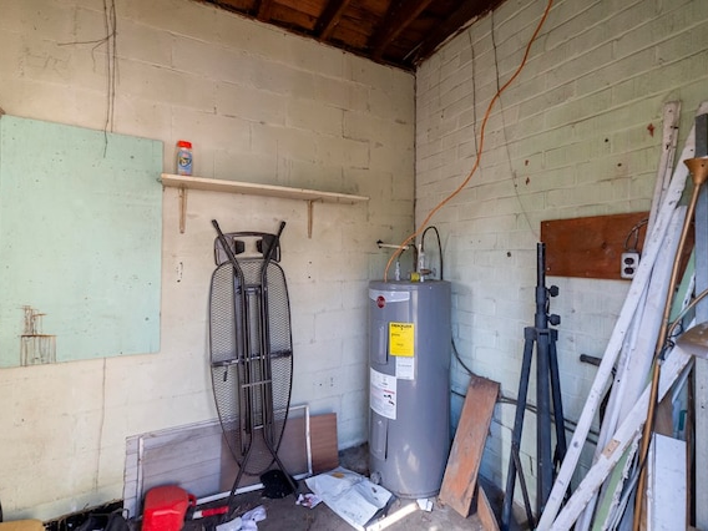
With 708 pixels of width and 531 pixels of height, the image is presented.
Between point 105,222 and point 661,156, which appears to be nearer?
point 661,156

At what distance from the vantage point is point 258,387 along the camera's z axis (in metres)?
2.12

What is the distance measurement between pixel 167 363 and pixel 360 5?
2.36 meters

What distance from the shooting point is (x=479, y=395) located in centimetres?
205

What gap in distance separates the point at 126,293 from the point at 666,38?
2.65 metres

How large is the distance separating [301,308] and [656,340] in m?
1.80

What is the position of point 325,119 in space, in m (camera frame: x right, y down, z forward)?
(-0.18, -0.97, 2.41)

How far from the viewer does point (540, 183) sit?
1.78 m

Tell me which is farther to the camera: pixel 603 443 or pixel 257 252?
pixel 257 252

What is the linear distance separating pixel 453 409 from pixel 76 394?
2.09 metres

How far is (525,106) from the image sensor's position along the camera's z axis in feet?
6.10

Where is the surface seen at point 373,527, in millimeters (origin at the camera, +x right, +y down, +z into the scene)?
(100, 1300, 1784)

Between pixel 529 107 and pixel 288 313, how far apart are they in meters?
1.78

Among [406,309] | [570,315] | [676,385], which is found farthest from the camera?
[406,309]

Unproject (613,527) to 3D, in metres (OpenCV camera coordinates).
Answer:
(0.94, 0.95, 1.26)

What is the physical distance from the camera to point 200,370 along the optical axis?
2.10 meters

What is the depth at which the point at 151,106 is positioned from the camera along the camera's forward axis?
6.49ft

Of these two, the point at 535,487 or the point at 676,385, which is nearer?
the point at 676,385

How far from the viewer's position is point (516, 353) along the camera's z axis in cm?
191

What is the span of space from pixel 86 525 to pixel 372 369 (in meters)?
1.50

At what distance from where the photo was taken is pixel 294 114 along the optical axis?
2.31m

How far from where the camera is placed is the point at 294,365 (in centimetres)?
232

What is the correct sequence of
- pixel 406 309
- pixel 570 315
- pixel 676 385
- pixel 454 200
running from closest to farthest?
pixel 676 385, pixel 570 315, pixel 406 309, pixel 454 200
